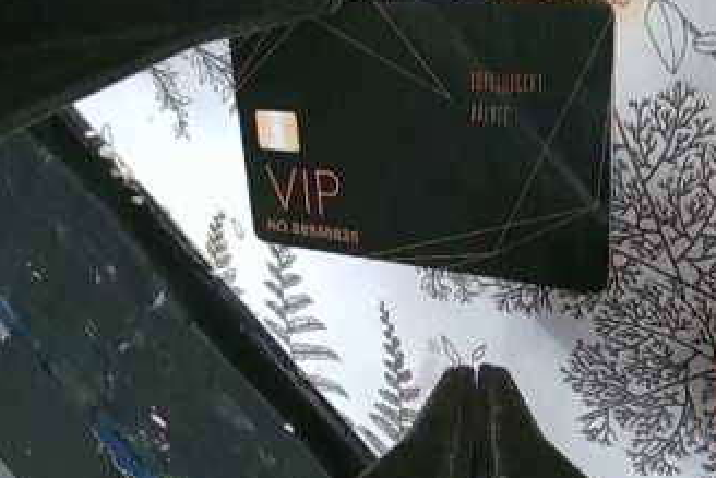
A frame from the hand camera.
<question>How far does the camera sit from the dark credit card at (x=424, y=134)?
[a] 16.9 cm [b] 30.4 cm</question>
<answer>a</answer>
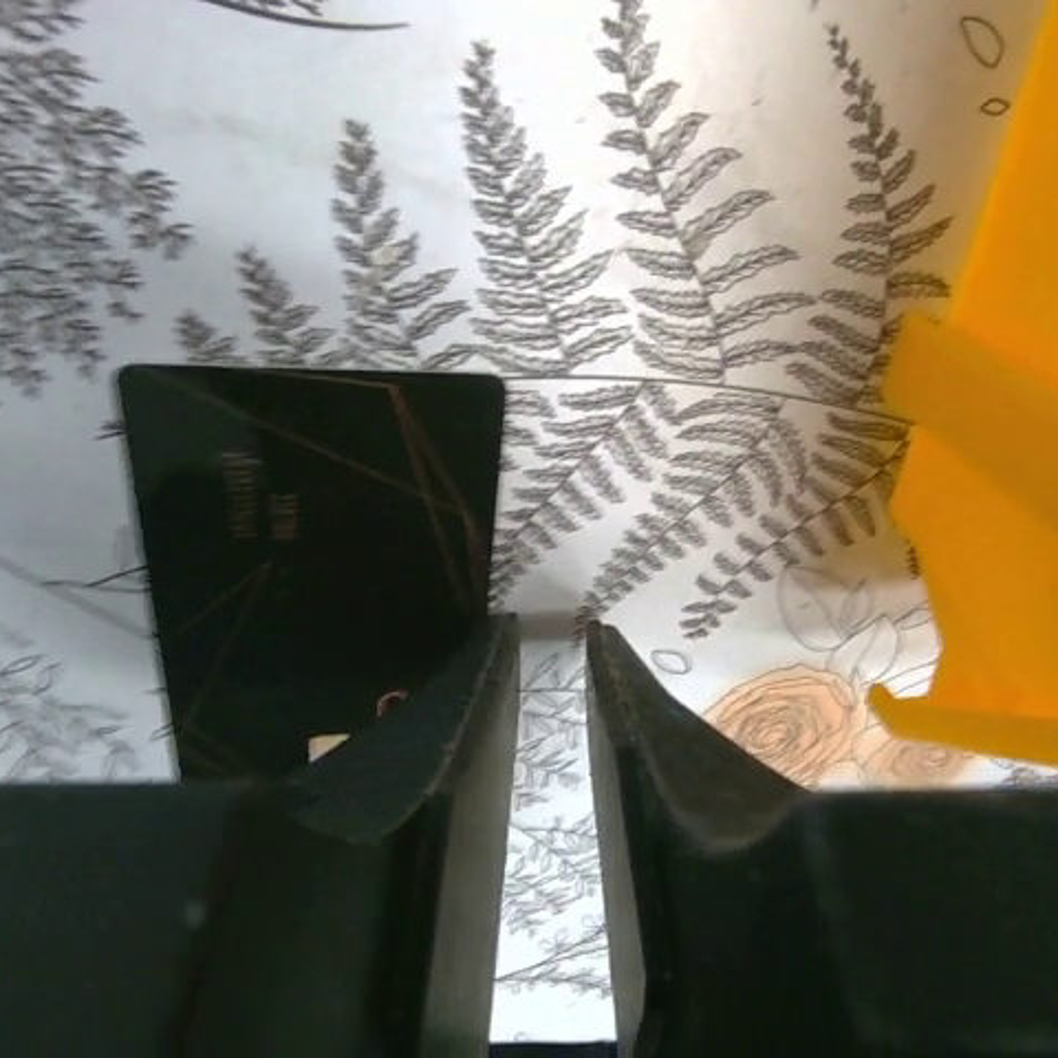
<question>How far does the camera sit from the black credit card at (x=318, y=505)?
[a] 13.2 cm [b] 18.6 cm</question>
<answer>a</answer>
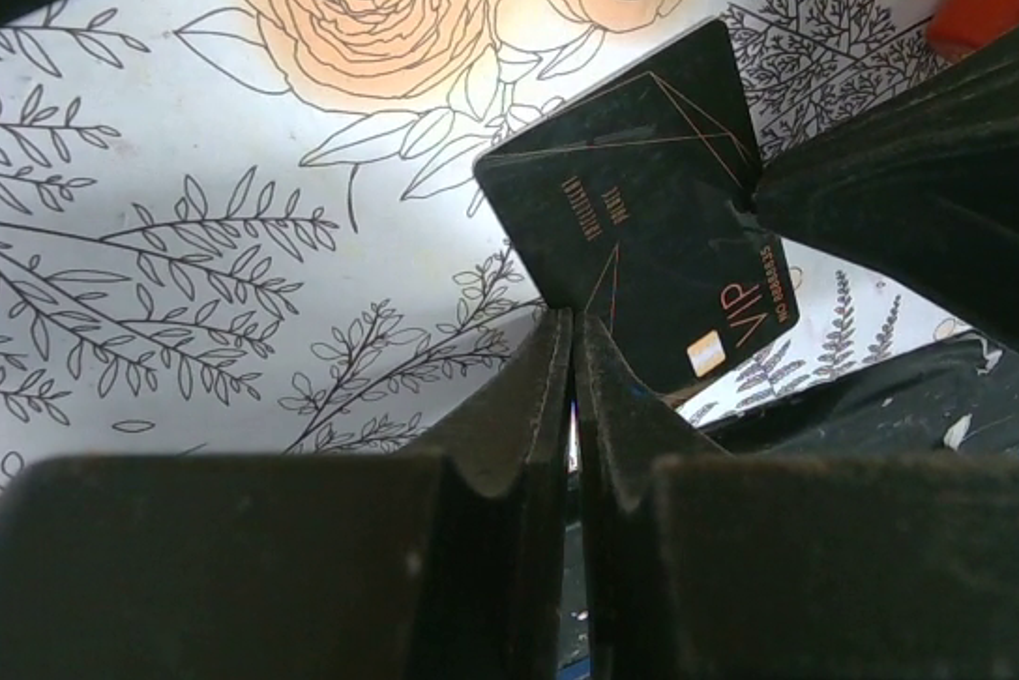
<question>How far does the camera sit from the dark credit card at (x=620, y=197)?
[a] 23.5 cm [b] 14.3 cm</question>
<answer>b</answer>
